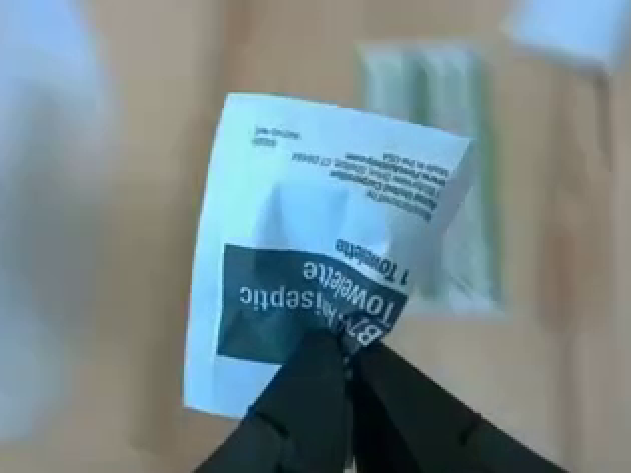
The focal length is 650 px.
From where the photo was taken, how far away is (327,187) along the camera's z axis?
0.338ft

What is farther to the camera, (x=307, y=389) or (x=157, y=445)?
(x=157, y=445)

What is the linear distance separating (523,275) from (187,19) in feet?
0.466

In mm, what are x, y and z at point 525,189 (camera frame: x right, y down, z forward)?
(64, -14, 200)

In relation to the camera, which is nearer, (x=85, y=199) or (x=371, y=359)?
(x=371, y=359)

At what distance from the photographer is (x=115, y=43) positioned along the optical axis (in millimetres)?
225

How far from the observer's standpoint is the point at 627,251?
0.192m

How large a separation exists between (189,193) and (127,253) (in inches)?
1.05

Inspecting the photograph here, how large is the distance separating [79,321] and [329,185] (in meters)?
0.118

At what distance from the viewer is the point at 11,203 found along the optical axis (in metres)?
0.204

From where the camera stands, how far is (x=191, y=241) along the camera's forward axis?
0.198 meters

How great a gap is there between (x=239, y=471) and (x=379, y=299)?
0.048 metres

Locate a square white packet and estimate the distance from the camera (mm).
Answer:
(319,245), 104 mm

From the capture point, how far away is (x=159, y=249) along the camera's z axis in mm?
197

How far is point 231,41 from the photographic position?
223 mm

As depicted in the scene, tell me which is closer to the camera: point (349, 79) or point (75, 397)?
point (75, 397)

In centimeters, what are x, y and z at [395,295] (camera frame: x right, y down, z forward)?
(1.3, 0.9, 10.4)

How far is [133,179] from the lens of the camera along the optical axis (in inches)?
8.12
